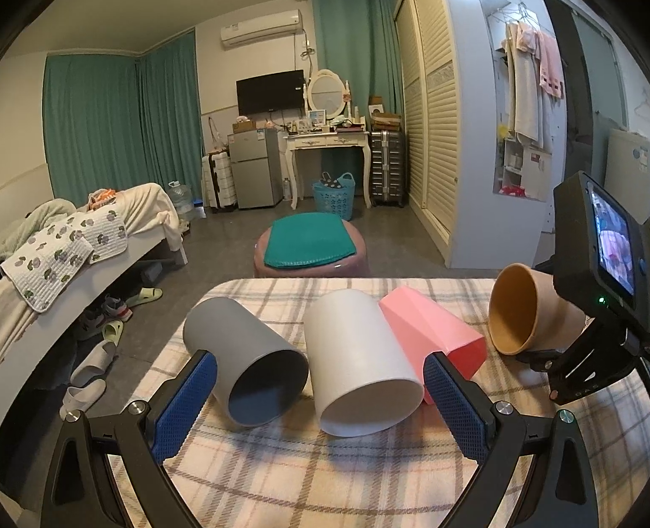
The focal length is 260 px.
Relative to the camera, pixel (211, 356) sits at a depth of 9.8cm.
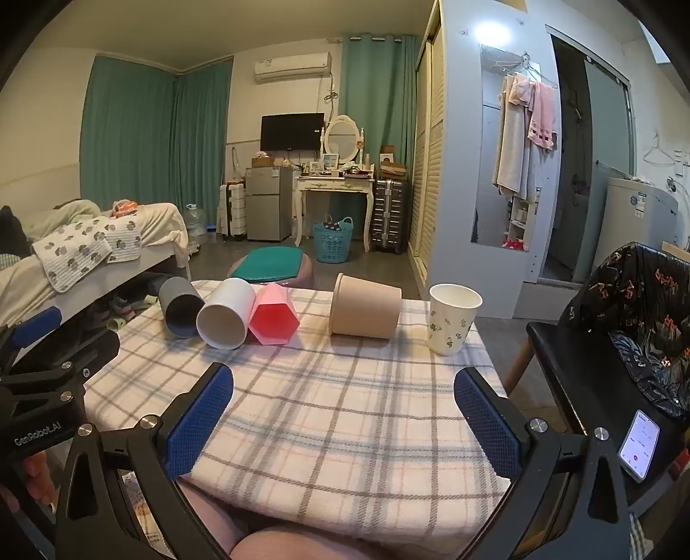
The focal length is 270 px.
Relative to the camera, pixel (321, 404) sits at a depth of 25.8cm.
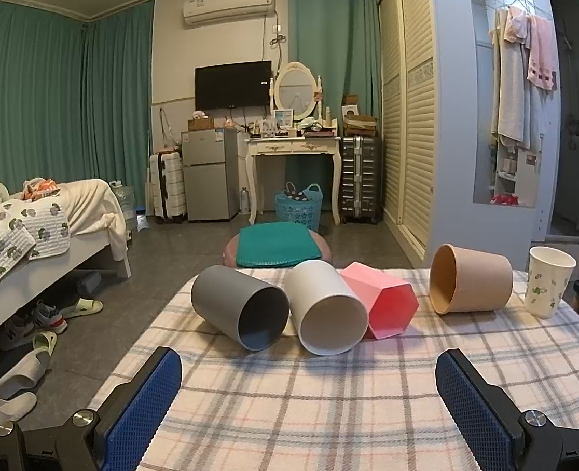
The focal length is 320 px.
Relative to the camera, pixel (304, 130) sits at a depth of 248.3cm.
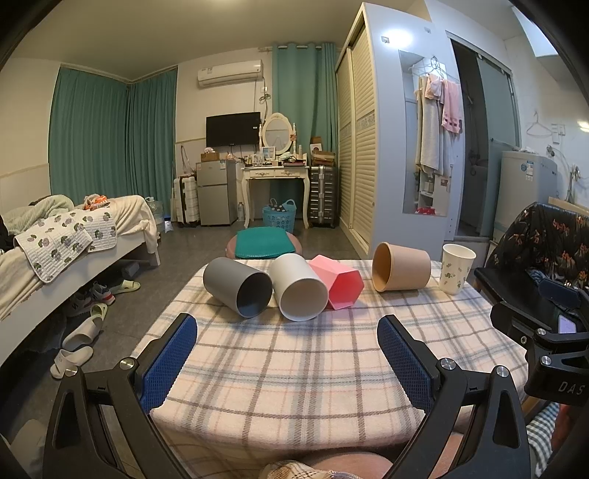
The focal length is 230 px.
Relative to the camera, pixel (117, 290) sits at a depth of 122.6cm.
